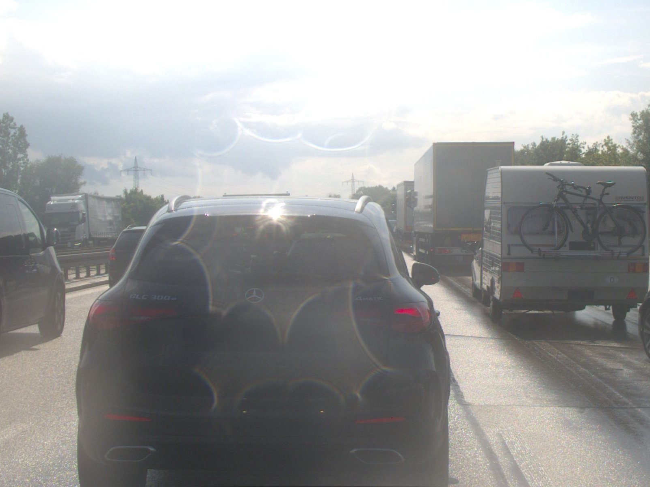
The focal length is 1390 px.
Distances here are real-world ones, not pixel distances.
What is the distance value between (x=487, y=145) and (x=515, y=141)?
892 millimetres

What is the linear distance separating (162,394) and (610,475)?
3.31 meters

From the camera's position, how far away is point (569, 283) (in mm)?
19832

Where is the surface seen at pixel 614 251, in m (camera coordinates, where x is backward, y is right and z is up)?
(-19.81, 4.12, -0.11)

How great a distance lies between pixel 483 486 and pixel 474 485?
162 millimetres

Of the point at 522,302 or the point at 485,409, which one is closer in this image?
the point at 485,409

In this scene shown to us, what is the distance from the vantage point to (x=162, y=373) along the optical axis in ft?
20.7

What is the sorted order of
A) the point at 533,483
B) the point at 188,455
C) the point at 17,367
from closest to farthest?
the point at 188,455 < the point at 533,483 < the point at 17,367

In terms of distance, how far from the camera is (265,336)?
20.7 ft

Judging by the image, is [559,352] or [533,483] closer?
[533,483]

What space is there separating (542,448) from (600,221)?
1426 centimetres

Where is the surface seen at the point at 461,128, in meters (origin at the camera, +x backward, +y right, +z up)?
(-43.54, 4.26, 3.58)

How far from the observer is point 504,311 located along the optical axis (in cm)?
2191

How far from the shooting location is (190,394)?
628 cm

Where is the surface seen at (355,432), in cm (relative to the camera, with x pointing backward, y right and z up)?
(-621, 14, -84)

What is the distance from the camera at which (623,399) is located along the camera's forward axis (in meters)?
19.9

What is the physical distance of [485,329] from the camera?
2012cm

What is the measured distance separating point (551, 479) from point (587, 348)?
11.8m

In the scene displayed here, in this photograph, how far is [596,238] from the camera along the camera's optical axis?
65.5 feet

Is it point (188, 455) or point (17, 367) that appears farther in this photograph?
point (17, 367)

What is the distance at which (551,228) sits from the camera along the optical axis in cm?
2008

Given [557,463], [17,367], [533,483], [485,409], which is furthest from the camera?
[17,367]

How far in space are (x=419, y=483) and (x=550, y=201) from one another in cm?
1415
